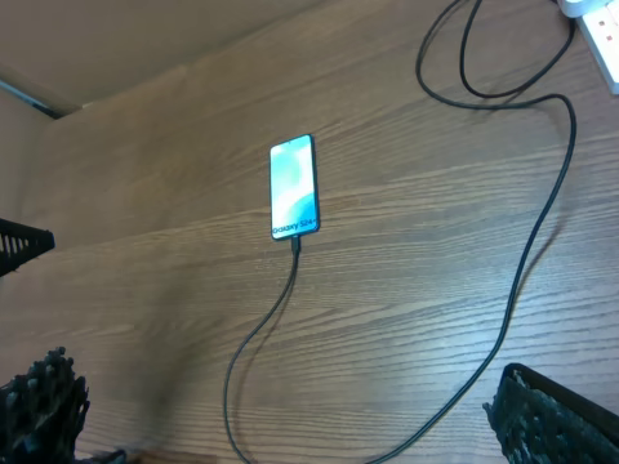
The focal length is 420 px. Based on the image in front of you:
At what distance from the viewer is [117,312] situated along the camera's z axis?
2.374ft

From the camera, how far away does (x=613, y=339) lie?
400 millimetres

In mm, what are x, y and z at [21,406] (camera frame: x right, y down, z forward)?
(-50, 30, 70)

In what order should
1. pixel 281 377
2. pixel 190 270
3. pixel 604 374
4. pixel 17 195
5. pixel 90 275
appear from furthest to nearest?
pixel 17 195 > pixel 90 275 > pixel 190 270 > pixel 281 377 > pixel 604 374

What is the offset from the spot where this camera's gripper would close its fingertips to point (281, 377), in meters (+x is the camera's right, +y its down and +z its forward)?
(-0.033, 0.155, 0.450)

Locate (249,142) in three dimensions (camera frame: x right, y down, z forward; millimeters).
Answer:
(-101, -151, 702)

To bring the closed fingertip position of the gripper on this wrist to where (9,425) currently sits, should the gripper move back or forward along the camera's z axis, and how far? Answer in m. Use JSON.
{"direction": "back", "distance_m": 0.027}

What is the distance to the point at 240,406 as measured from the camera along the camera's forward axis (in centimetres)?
55.9

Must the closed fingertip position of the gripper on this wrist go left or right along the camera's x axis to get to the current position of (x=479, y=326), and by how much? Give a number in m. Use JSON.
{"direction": "right", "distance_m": 0.186}

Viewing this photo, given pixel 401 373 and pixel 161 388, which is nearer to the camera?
pixel 401 373

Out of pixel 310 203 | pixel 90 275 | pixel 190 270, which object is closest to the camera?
pixel 310 203

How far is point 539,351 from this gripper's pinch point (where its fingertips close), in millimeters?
413

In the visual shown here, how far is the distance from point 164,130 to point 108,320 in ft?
1.236

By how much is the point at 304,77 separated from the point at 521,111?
337 mm

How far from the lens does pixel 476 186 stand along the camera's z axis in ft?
1.654

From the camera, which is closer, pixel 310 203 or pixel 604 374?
pixel 604 374

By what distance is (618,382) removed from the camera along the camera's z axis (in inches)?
15.35

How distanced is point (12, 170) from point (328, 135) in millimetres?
855

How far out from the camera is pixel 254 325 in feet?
1.928

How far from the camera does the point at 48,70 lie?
0.943m

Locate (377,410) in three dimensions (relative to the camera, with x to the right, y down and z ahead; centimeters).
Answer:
(7.7, 20.3, 47.8)

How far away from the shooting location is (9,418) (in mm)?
68

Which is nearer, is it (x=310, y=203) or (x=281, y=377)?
(x=281, y=377)

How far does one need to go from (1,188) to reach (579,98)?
1160 mm

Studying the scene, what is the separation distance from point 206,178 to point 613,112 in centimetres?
57.4

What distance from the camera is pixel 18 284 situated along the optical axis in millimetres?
902

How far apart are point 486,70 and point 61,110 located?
1053mm
